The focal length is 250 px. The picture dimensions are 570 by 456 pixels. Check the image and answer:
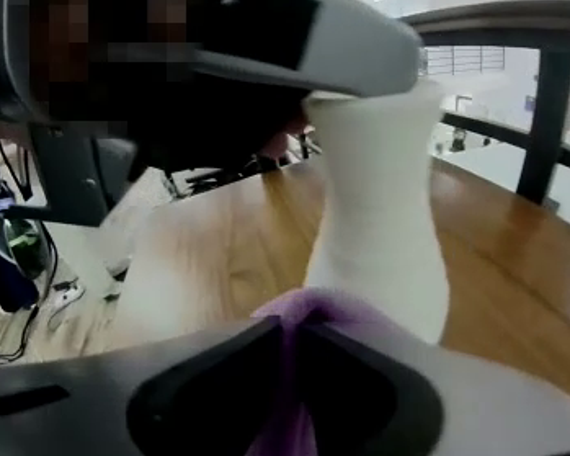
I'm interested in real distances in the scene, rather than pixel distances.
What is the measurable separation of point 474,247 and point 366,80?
10.59 inches

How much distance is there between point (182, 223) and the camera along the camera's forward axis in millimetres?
443

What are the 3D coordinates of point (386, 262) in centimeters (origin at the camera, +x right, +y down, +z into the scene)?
(4.8, 1.7, 11.2)

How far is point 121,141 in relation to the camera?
0.092 meters

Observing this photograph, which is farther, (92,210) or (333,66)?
(92,210)

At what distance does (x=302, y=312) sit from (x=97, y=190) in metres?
0.104

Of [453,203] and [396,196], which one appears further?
[453,203]

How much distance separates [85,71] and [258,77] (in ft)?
0.216

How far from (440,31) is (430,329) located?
1.785 ft

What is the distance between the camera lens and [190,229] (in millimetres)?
419

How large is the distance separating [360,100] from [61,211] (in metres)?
0.148

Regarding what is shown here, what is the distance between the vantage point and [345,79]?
0.079m

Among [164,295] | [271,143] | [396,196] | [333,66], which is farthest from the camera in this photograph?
[164,295]

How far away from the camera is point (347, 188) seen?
100 mm

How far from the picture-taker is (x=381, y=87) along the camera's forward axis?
0.084 m

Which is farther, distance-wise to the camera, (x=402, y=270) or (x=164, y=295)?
(x=164, y=295)

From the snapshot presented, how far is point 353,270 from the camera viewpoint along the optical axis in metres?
0.119

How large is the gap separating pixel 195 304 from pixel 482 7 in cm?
64.0

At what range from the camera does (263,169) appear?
554 mm

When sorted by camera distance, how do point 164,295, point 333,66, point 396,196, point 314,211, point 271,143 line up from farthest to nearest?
point 314,211
point 164,295
point 271,143
point 396,196
point 333,66

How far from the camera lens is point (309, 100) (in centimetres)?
9.9

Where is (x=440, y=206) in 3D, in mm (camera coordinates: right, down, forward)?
(226, -27, 323)

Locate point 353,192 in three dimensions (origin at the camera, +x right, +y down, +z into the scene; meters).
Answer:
(0.029, -0.015, 0.099)
